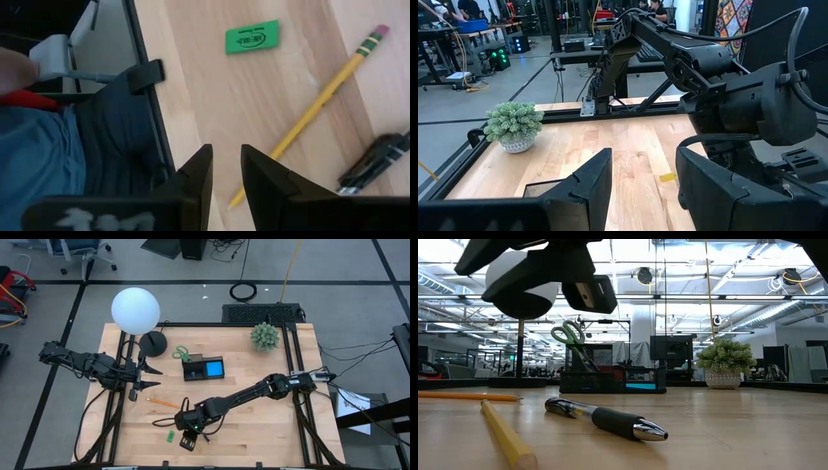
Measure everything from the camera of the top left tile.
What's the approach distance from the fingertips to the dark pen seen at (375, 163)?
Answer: 1.9 cm
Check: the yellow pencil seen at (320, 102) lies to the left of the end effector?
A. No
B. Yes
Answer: A. No
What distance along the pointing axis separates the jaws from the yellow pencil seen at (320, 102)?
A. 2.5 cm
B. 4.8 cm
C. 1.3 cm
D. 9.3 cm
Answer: B. 4.8 cm
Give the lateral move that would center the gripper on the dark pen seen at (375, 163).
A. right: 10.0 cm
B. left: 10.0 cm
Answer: A. right: 10.0 cm
